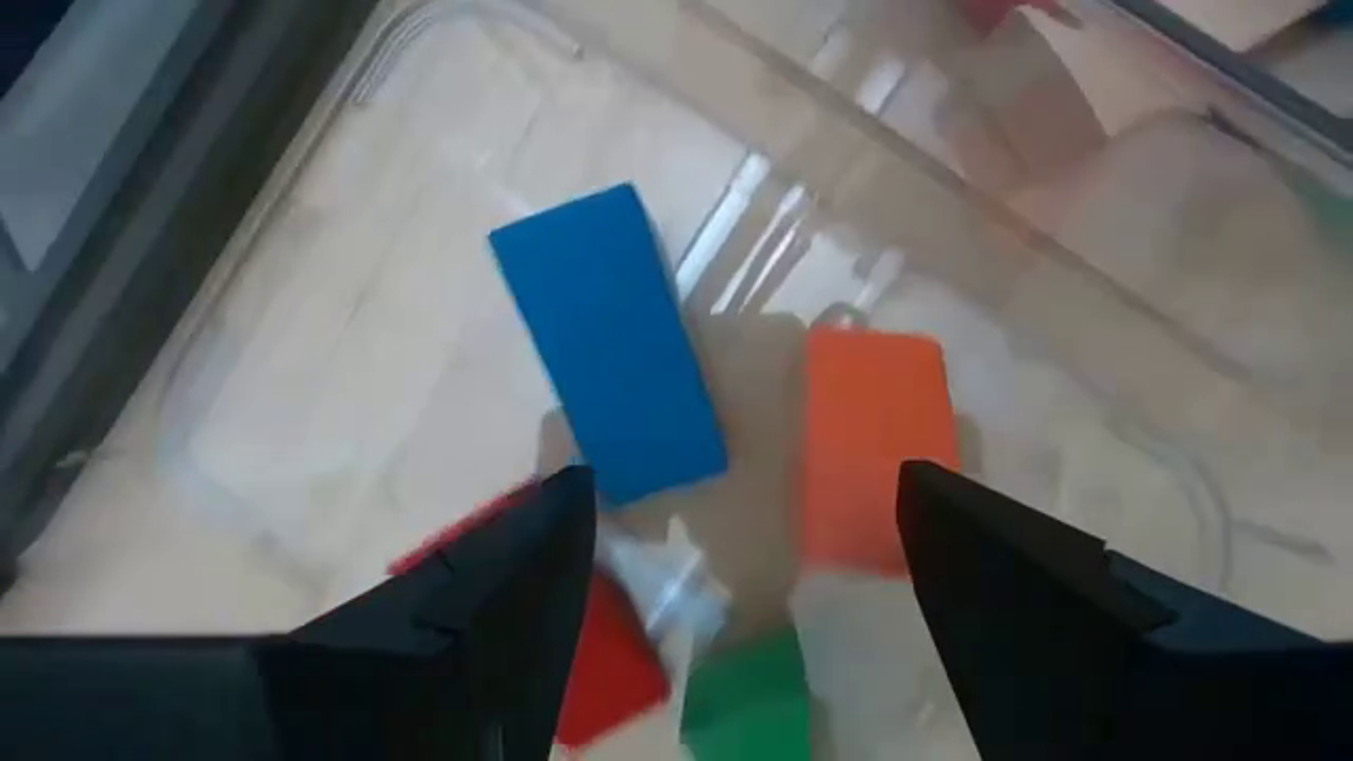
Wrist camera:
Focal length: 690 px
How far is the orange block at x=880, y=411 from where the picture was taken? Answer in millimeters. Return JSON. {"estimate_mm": 144}
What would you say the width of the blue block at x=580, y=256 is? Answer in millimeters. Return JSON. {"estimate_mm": 28}
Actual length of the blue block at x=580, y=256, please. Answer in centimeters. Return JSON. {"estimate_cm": 6}
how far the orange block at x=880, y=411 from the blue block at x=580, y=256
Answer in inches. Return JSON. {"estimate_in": 3}
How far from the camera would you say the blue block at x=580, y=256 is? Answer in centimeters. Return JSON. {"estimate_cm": 13}
